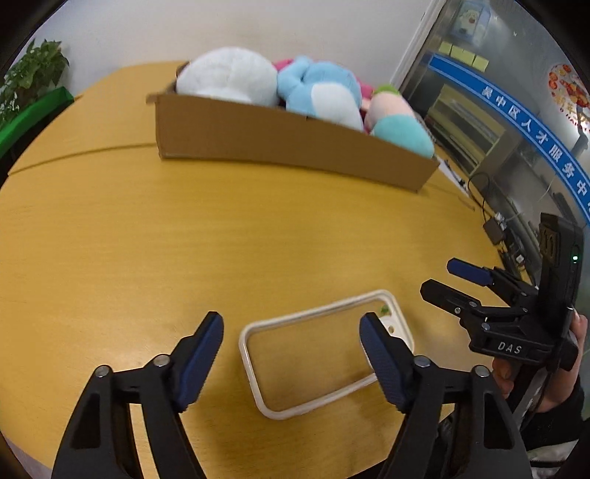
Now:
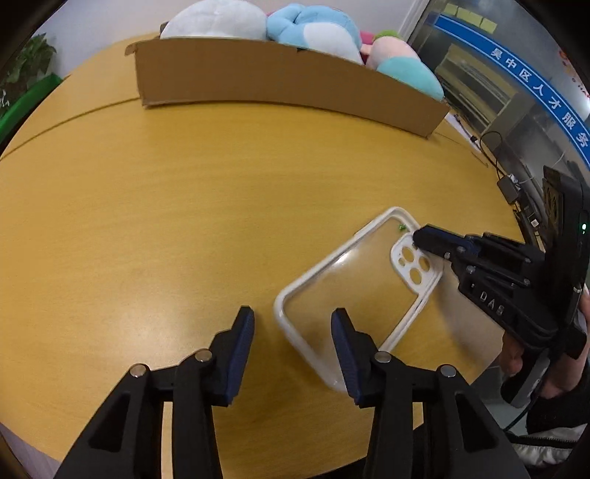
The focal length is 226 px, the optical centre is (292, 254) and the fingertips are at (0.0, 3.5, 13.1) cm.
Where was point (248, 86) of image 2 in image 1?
[257, 149]
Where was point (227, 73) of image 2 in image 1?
[240, 136]
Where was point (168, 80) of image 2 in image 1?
[186, 135]
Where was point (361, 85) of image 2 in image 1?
[360, 151]
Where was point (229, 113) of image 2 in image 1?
[240, 174]
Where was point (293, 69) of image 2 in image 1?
[300, 135]
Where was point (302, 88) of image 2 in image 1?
[307, 153]
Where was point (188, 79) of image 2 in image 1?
[204, 137]
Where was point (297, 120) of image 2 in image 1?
[300, 184]
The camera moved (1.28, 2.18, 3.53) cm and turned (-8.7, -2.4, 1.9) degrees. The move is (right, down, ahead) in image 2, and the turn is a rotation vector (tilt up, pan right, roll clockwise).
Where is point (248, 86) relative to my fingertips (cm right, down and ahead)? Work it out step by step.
Same point in image 1: (257, 149)
Lens distortion: too large to triangulate
Estimated depth ≈ 19.6 cm
Right of the camera ≈ -4.8 cm
Down from the camera ≈ -18.5 cm
From the fingertips = (right, down, depth) − fingertips = (-4.8, -18.5, 19.6) − (0.0, 3.5, 13.1) = (-4.8, -22.0, 6.5) cm
Between the fingers? no
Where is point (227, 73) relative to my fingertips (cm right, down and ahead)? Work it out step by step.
Same point in image 1: (240, 136)
Lens distortion: too large to triangulate
Estimated depth ≈ 17.3 cm
Right of the camera ≈ -6.7 cm
Down from the camera ≈ -18.8 cm
From the fingertips = (right, down, depth) − fingertips = (-6.7, -18.8, 17.3) − (0.0, 3.5, 13.1) = (-6.7, -22.3, 4.2) cm
Between the fingers? no
